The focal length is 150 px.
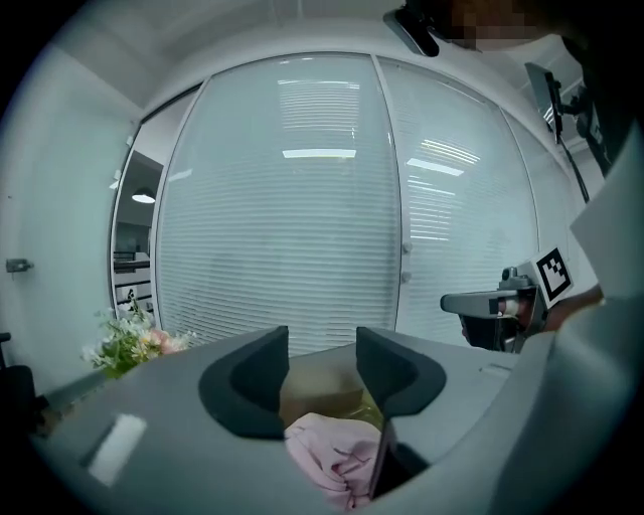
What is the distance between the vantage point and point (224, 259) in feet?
1.77

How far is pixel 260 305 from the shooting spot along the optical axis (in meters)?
0.53

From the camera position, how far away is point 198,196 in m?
0.54

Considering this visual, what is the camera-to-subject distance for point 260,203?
53.6cm

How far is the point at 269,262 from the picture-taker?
53.4cm

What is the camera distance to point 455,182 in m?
0.51

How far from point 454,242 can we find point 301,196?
643mm

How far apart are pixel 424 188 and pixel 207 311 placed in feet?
3.41

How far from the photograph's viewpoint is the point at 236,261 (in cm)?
53.8

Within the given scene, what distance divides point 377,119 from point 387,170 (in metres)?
0.28

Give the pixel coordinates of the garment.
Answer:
(332, 458)

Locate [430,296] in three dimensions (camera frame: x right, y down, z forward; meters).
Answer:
(0.415, 0.160, 0.505)

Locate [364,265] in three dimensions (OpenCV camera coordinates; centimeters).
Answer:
(14.7, 3.5, 52.2)

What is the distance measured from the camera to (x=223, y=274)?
539mm

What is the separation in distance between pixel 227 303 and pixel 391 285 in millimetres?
640
